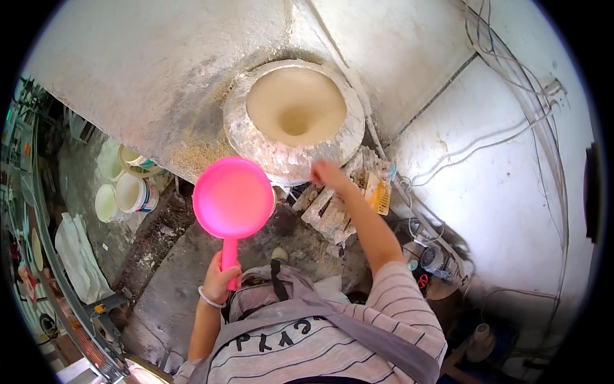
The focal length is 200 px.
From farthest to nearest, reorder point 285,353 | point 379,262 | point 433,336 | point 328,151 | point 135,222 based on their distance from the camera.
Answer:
point 135,222 > point 328,151 > point 379,262 > point 285,353 > point 433,336

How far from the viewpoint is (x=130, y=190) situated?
0.88 metres

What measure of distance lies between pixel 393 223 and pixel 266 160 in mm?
1126

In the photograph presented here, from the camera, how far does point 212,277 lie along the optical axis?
34.2 cm

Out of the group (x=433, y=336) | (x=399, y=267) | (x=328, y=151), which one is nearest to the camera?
(x=433, y=336)

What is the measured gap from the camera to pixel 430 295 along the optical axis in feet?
3.19

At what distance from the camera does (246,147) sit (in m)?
0.59

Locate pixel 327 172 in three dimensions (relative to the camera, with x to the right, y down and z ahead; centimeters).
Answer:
(6.8, -5.1, 47.1)

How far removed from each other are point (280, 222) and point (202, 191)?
96.6cm

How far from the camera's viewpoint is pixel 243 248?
4.230 ft

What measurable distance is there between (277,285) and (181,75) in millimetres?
637

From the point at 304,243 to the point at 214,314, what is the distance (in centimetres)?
105.3

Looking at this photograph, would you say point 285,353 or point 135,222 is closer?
point 285,353

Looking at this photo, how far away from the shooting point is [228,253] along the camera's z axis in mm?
390

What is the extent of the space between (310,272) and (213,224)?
3.585 ft

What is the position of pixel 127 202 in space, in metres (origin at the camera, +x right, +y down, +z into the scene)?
(-1.091, 0.059, 0.895)

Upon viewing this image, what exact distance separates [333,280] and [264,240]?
0.56m

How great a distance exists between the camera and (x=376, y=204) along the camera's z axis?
708 millimetres

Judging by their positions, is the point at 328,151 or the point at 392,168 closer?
the point at 328,151

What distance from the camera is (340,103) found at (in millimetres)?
710

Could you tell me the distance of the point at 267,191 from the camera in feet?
1.41

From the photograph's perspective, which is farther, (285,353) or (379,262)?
(379,262)

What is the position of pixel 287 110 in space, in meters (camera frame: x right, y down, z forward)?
(-0.048, -0.319, 0.707)
